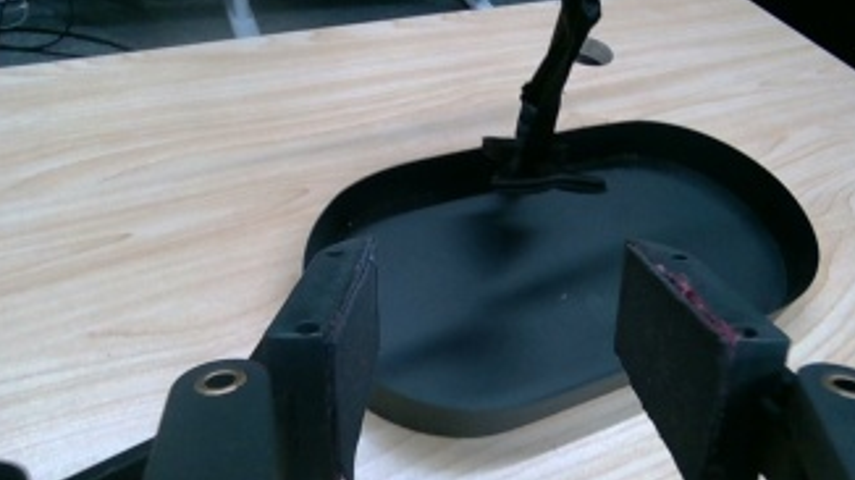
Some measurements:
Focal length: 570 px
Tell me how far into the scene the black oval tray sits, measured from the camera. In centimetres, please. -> 29.7
